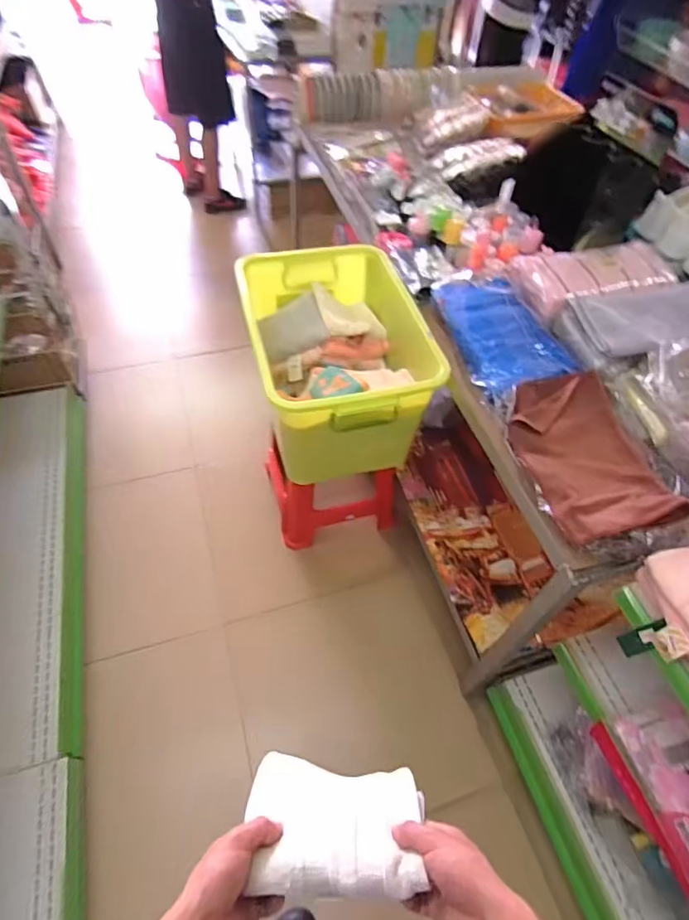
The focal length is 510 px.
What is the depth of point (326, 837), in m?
0.514
